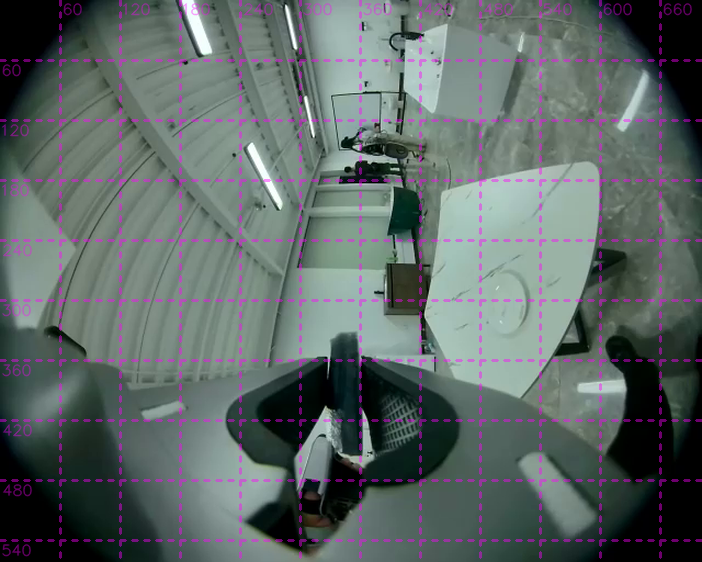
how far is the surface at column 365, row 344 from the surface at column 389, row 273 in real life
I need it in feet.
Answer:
about 4.3 ft
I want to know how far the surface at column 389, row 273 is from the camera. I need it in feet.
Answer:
about 9.0 ft
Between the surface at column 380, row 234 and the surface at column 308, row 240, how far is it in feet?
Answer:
about 5.9 ft
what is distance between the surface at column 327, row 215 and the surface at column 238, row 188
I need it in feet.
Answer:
about 8.3 ft
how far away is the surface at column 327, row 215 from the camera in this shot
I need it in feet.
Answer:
about 14.1 ft
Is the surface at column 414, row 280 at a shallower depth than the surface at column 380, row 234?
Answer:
yes
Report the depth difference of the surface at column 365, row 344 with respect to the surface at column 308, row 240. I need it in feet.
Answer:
about -4.2 ft
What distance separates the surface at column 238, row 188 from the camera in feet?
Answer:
about 6.6 ft
